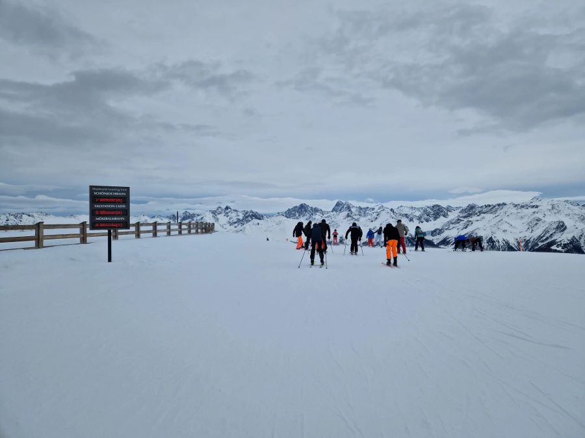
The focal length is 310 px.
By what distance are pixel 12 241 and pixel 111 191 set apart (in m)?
4.49

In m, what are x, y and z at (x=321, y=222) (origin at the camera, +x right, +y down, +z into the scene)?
(1.41, 0.19, 15.29)

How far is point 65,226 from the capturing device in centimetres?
1722

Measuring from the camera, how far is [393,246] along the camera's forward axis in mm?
14219

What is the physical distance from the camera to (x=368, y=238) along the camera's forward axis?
28391mm

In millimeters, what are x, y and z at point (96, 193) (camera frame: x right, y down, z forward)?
(-9022, -1197, 14469)

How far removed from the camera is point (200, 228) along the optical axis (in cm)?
4438

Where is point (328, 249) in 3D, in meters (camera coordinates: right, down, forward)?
(3.05, 2.58, 26.53)

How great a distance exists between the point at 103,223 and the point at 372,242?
21.1m

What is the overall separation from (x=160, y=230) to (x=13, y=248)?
45.5 feet

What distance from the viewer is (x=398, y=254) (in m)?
20.5

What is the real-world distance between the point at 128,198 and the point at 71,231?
35183 mm

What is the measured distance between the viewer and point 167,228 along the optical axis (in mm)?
30516

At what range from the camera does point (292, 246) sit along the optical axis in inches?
1081

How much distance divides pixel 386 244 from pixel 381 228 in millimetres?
11114

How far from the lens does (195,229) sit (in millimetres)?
41344

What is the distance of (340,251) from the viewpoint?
24750mm
